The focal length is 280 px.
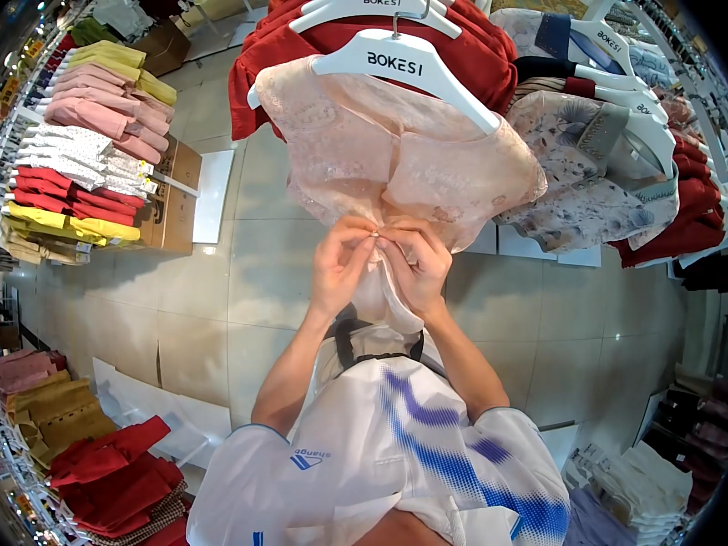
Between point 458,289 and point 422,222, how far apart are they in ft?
4.11

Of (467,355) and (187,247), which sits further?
(187,247)

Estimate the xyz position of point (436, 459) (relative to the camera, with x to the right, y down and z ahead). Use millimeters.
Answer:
(76, 187, 231)

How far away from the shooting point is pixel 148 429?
779 millimetres

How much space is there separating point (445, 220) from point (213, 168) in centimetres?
171.5

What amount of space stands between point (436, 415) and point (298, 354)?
200mm

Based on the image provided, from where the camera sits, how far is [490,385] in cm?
37.3

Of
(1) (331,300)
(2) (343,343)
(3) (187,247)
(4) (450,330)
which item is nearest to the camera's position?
(1) (331,300)

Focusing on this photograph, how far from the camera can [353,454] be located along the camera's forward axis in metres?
0.25

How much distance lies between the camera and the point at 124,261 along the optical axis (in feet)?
5.05

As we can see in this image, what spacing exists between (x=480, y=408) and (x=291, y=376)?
0.970ft

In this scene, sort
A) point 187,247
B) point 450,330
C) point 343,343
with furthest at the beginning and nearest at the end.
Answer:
point 187,247 > point 343,343 > point 450,330

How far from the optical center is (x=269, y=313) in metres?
1.48

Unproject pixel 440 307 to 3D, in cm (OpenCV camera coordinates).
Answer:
(10.1, 4.5, 36.2)

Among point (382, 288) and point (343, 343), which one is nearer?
point (382, 288)

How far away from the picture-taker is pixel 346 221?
329 millimetres

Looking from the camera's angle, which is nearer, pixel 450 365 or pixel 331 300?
pixel 331 300

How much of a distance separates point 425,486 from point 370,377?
21.8 cm

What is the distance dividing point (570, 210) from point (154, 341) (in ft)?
7.50

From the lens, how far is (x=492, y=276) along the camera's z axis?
4.800 ft

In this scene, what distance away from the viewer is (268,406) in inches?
14.30

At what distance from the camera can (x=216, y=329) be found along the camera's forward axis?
4.949 ft

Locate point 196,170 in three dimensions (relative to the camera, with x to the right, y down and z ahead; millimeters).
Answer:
(-1080, -677, 1502)
